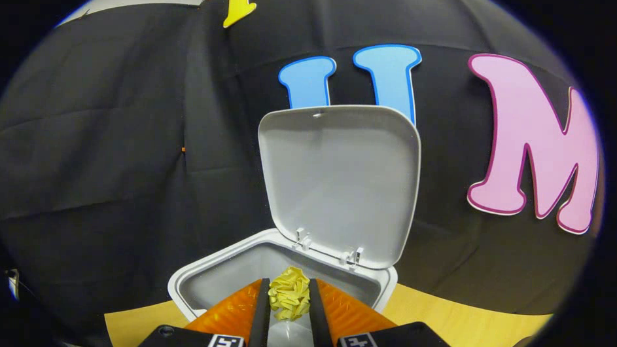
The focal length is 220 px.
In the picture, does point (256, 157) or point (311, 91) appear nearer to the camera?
point (311, 91)

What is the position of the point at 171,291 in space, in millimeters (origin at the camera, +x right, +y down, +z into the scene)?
(-154, 151, 165)

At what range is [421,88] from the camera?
12.11 inches

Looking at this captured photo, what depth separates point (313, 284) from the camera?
4.94 inches

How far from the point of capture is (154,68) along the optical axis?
469mm

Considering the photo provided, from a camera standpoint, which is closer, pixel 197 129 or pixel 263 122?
pixel 263 122

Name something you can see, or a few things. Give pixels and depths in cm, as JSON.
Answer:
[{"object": "small grey plastic desktop bin", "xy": [202, 285], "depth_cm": 21.6}, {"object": "crumpled yellow paper ball", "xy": [289, 300], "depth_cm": 11.0}]

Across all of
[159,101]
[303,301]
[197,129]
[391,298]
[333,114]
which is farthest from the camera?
[197,129]

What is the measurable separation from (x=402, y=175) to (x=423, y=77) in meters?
0.257

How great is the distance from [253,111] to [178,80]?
263 millimetres

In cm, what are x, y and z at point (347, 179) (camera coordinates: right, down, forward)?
(4.3, 0.6, 22.6)

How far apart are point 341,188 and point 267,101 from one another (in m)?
0.425

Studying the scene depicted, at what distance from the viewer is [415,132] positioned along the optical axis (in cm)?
16.3

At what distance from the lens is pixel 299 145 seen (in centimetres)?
25.0

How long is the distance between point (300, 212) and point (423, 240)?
0.302m

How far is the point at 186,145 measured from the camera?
0.586 m

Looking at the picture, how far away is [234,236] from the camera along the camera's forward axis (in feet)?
2.309

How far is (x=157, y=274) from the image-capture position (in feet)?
2.075
